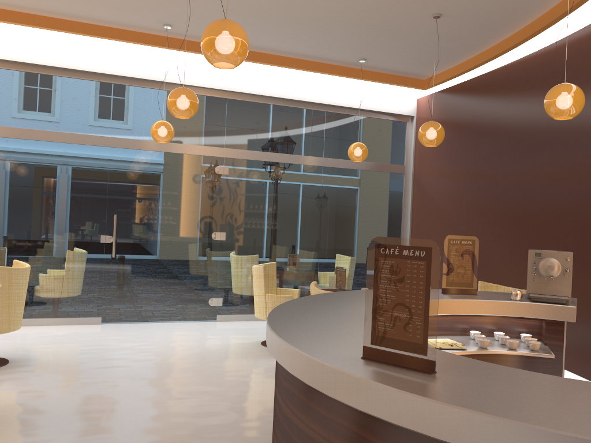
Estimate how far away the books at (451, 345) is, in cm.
321.5
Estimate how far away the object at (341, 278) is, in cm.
659.3
